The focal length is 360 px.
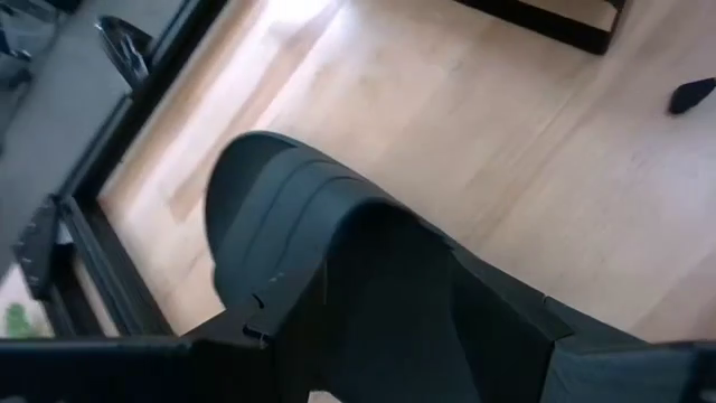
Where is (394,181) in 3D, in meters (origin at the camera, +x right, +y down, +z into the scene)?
(0.020, -0.014, 0.215)

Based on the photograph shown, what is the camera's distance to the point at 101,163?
305mm

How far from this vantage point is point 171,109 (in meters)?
0.293

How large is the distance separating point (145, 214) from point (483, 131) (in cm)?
25.9

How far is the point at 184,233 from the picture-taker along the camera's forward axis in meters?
0.270

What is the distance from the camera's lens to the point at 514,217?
18.5 cm

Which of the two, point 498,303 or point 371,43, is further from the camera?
point 371,43

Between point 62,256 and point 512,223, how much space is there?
35.0 cm

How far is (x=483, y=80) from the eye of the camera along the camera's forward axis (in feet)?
0.662

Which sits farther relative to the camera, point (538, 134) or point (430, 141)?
point (430, 141)

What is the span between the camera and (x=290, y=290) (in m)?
0.078

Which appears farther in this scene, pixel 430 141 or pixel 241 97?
pixel 241 97

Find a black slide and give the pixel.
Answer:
[335, 258]

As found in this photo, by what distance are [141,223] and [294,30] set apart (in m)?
0.192

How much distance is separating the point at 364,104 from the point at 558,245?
138mm

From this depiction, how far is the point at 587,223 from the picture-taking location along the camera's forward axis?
6.74 inches

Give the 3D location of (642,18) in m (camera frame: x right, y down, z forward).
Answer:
(0.136, -0.090, 0.173)

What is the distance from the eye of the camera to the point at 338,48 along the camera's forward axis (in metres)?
0.246
